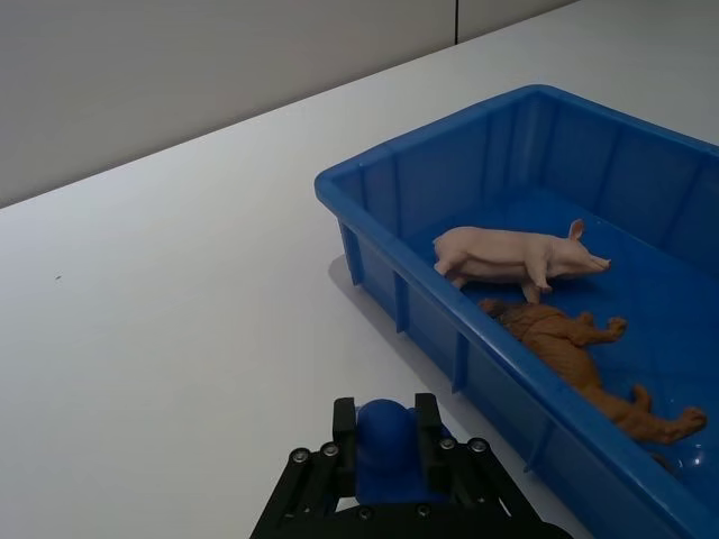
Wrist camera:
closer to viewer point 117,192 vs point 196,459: Point 196,459.
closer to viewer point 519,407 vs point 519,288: Point 519,407.
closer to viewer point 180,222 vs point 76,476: Point 76,476.
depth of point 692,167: 22 centimetres.
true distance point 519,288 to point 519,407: 10 centimetres.
